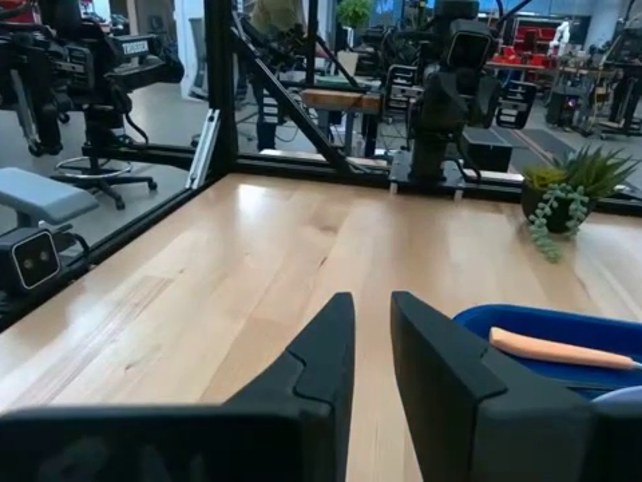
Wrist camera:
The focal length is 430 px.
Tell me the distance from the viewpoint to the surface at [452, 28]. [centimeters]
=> 53.0
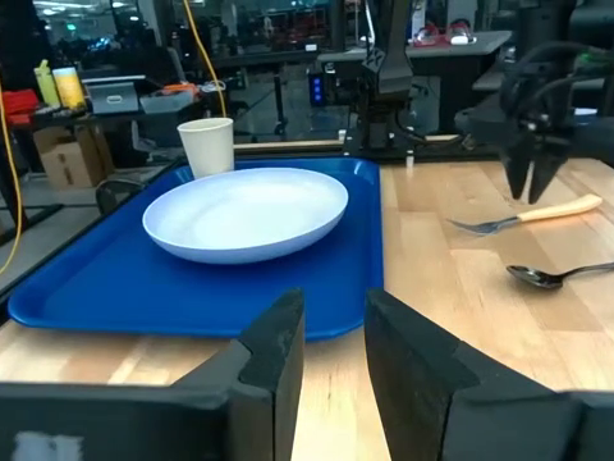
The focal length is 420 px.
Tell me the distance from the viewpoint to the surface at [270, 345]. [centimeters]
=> 7.1
